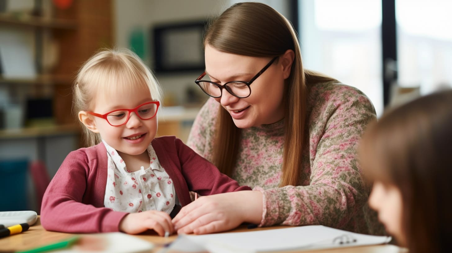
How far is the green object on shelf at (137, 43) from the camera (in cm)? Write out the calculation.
Edges: (140, 28), (141, 59)
Physical size ≈ 36.2 cm
Apparent size = √((141 − 140)² + (59 − 28)²) = 31 px
Focal length ≈ 460 px
Distance = focal length × physical size ÷ apparent size = 460 × 36.2 ÷ 31 = 537.2 cm
